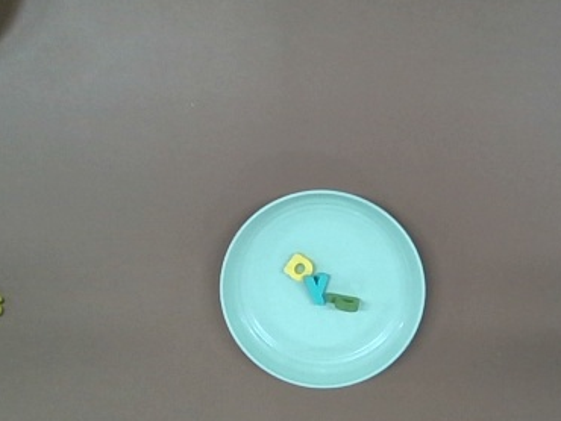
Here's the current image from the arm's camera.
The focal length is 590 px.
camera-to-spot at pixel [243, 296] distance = 59.4 cm
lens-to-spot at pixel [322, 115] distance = 56.7 cm
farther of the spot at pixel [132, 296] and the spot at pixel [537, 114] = The spot at pixel [132, 296]
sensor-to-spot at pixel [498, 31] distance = 53.3 cm
